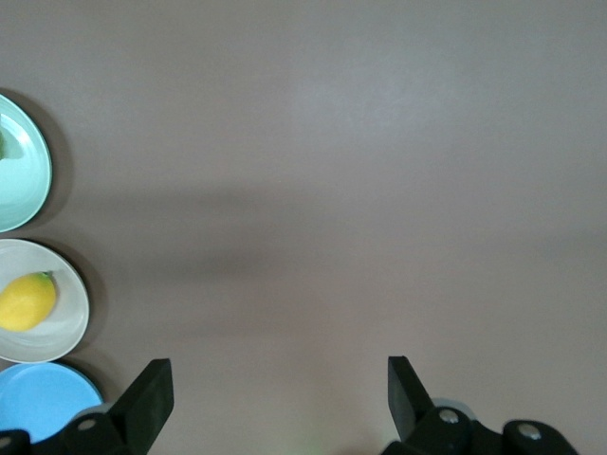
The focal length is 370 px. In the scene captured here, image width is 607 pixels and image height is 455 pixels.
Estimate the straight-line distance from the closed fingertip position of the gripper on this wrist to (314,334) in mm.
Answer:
441

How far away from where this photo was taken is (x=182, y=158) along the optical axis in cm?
52.5

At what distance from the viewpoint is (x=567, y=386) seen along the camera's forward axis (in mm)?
619

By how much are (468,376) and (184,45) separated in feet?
2.19

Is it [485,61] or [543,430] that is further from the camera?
[485,61]

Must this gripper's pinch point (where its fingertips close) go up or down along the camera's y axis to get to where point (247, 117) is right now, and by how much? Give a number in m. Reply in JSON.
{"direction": "up", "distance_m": 0.216}

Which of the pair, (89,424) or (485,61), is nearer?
(89,424)

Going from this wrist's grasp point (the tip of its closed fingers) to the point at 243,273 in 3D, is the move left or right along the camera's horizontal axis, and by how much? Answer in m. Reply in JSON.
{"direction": "left", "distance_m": 0.086}

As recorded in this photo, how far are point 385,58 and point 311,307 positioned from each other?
1.244 feet

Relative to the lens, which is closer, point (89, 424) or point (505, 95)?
point (89, 424)

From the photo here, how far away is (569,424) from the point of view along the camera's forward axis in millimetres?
631

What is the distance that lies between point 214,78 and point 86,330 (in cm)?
44.1

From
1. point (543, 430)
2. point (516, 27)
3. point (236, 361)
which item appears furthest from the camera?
point (236, 361)

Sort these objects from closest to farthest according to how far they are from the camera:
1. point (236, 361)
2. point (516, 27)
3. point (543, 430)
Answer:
point (543, 430) < point (516, 27) < point (236, 361)

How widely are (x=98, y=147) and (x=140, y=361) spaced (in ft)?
1.13

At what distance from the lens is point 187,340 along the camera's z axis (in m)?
0.59

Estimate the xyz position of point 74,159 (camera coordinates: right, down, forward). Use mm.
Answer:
(-332, -99, 522)

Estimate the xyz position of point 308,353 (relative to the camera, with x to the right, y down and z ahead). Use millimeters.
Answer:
(5, 202, 598)

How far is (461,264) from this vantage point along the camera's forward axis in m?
0.57

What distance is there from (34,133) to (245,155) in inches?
11.15

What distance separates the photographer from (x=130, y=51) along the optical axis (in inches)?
19.26

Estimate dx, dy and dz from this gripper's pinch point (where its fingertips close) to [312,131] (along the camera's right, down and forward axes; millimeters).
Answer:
(20, -198, 354)

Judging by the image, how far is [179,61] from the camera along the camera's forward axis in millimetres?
494

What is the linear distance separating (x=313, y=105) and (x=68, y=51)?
1.105 ft

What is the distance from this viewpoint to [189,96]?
50.5cm

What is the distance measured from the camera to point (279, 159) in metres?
0.53

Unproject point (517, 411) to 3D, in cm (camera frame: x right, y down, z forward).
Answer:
(36.4, 31.5, 62.5)
